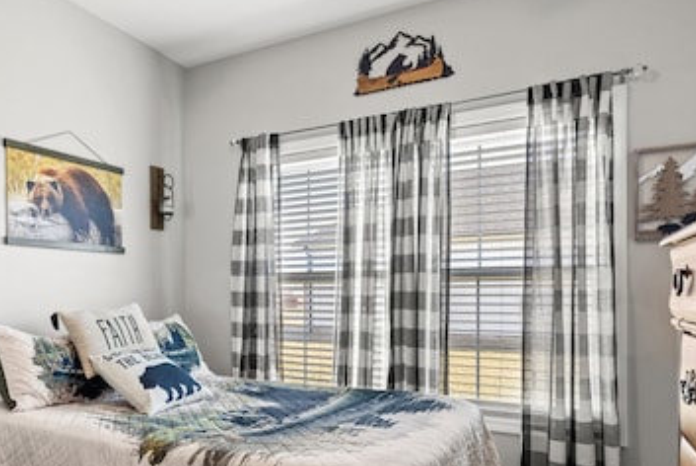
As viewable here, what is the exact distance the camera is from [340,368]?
3.34 meters

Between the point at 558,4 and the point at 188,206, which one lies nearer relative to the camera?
the point at 558,4

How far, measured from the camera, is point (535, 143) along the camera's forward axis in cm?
311

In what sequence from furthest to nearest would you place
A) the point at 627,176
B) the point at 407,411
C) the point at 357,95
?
1. the point at 357,95
2. the point at 627,176
3. the point at 407,411

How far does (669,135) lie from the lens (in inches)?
117

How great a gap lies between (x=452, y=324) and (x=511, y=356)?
35cm

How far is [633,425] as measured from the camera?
2862 millimetres

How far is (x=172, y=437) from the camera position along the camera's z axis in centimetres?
183

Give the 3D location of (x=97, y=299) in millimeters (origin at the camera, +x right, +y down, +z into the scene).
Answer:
(-1526, 399, 3189)

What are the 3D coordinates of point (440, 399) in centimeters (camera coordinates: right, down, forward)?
(40, 75, 253)

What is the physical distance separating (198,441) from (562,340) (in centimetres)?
192

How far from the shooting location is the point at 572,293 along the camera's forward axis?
2.94m

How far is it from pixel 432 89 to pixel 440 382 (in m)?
1.64

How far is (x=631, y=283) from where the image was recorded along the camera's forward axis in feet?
9.67

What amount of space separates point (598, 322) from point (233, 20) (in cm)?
266

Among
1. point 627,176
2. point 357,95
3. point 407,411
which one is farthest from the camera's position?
point 357,95

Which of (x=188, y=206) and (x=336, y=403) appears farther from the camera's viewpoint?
(x=188, y=206)

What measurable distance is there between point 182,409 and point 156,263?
164 centimetres

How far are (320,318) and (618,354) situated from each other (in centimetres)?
163

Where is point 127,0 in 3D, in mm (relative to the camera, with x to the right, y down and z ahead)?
(-1291, -1327, 3250)

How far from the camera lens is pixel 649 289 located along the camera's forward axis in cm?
291

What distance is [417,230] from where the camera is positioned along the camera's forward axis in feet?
10.6

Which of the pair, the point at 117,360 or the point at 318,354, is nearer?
the point at 117,360
